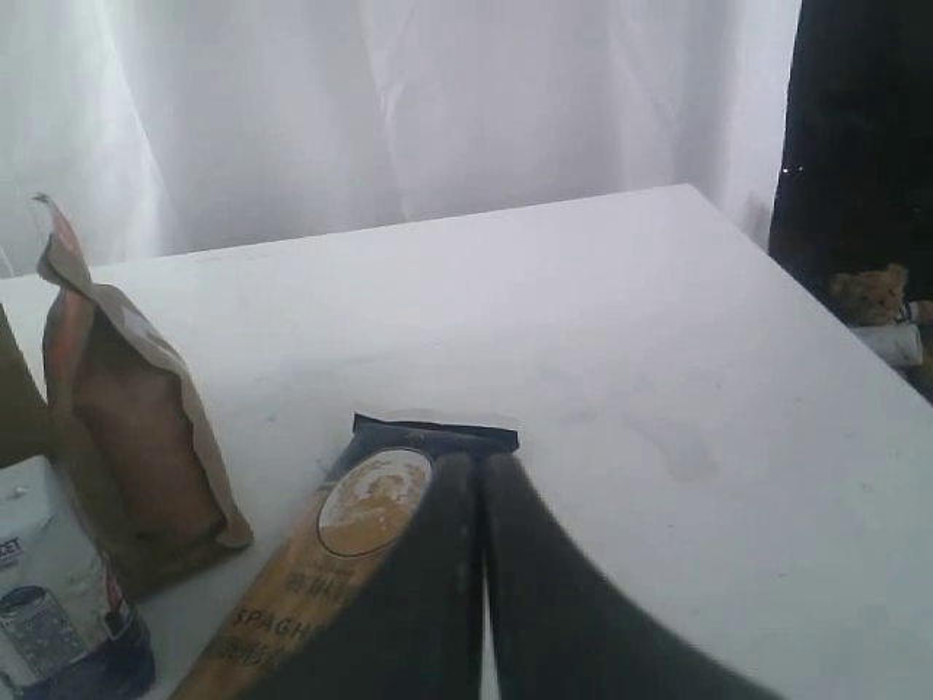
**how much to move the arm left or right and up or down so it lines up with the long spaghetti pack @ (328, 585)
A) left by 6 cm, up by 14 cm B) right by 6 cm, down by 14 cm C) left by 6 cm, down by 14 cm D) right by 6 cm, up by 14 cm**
C) left by 6 cm, down by 14 cm

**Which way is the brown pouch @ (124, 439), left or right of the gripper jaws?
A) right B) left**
B) left

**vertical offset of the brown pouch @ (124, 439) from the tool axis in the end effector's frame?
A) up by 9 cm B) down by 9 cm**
B) down by 9 cm

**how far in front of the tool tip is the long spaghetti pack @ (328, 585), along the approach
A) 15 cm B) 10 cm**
A) 15 cm

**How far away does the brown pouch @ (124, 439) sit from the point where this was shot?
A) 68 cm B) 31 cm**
B) 31 cm

